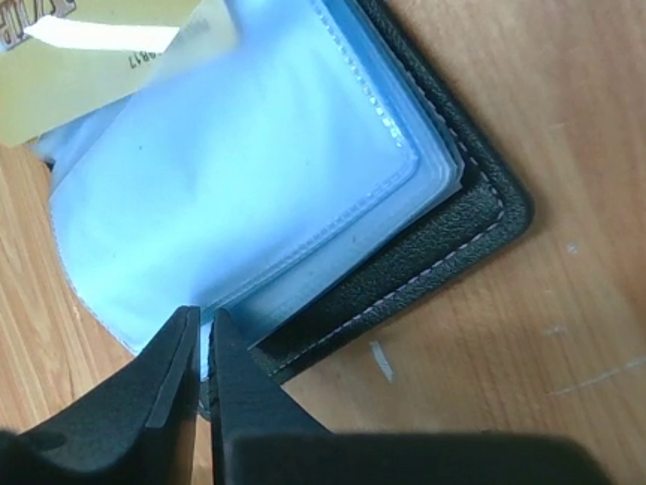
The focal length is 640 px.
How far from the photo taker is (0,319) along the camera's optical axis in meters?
0.225

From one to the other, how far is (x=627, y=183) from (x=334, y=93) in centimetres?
4.8

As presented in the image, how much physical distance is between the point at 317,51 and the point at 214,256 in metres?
0.048

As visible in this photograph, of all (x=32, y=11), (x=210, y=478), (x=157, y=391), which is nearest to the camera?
(x=157, y=391)

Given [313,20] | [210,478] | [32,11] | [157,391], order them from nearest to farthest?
[157,391]
[313,20]
[32,11]
[210,478]

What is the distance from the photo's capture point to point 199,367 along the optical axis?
0.126 metres

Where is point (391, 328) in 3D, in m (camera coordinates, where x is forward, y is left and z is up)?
(0.133, -0.013, -0.017)

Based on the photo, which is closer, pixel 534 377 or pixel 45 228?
pixel 534 377

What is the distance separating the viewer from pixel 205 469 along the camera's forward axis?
0.178 m

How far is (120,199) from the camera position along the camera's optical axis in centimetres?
14.5

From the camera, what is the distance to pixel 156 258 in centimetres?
14.3

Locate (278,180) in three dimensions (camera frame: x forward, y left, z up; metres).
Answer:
(0.124, 0.009, 0.012)

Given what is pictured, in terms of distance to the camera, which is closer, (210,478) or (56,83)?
(56,83)

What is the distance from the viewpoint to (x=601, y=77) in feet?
0.331

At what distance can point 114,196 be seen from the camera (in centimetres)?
14.7

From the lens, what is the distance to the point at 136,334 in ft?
0.511

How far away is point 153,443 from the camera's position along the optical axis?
0.261 feet

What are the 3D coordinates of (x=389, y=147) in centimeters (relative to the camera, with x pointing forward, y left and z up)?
(11.1, -1.1, 1.6)

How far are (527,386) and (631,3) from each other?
0.064m

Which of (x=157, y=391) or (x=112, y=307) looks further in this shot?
(x=112, y=307)

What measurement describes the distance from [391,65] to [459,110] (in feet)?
0.045

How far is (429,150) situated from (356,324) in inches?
1.53

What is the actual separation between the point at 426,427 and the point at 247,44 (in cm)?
8.4
